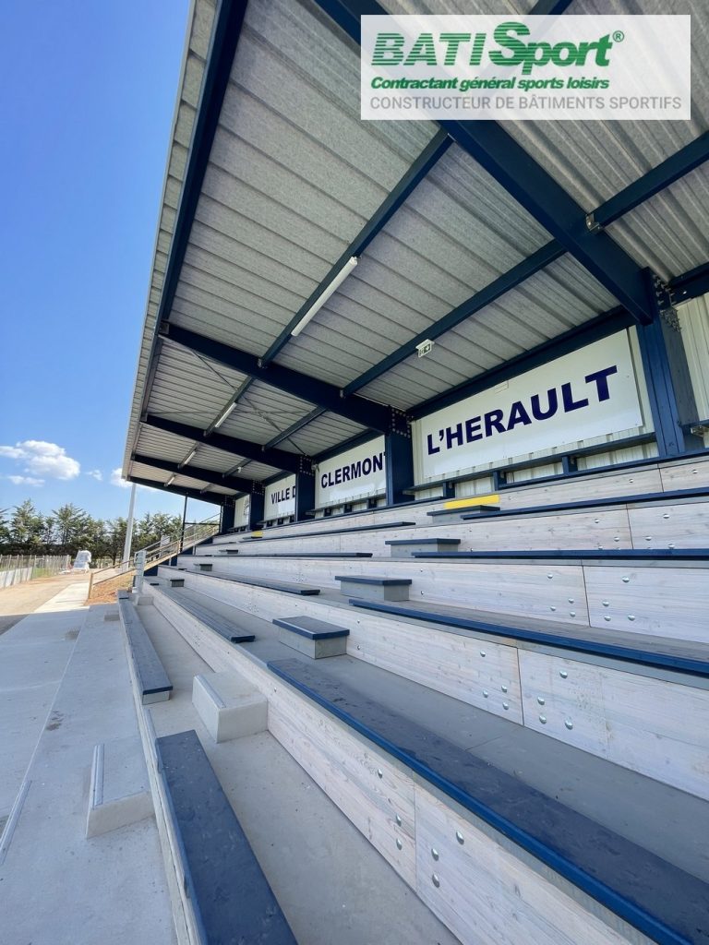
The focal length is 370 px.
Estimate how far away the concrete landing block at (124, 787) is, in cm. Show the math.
Endpoints: (119, 739), (119, 829)
Actual span ≈ 29.4 cm
Apparent span = 829 - 739 = 90 px
Distance = focal length × actual span / apparent span = 370 × 29.4 / 90 = 120.9 cm
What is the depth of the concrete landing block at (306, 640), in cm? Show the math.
Endpoints: (273, 625), (347, 645)
Actual span ≈ 33.6 cm
Apparent span = √((347 - 273)² + (645 - 625)²) = 77 px
Distance = focal length × actual span / apparent span = 370 × 33.6 / 77 = 161.5 cm
